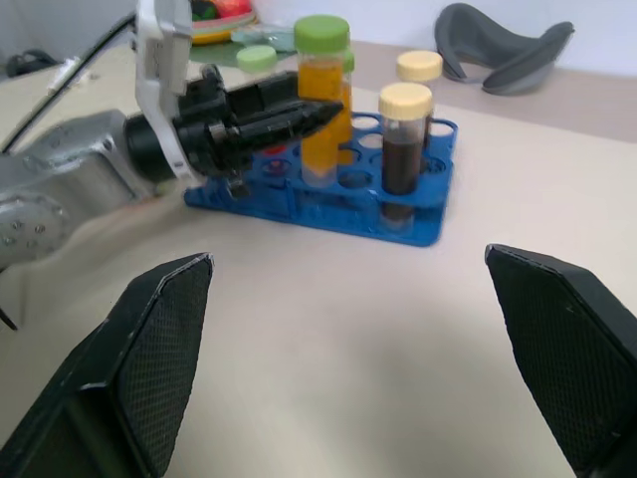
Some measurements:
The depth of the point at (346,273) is 29.8 centimeters.
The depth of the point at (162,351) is 6.9 centimeters.
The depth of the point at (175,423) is 7.3 centimeters.
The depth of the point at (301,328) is 26.2 centimeters.
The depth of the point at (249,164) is 27.4 centimeters.
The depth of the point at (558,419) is 7.2 centimeters.
